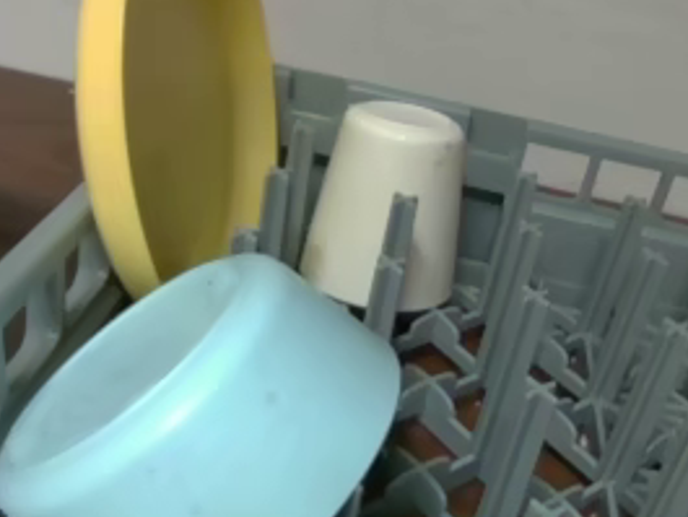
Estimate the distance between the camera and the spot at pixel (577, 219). Around 45.0 centimeters
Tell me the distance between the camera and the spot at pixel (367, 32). Around 59.4 centimeters
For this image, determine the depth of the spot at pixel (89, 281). Around 30.3 centimeters
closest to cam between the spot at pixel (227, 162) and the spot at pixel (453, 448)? The spot at pixel (453, 448)
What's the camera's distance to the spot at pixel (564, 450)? Around 35.2 centimeters
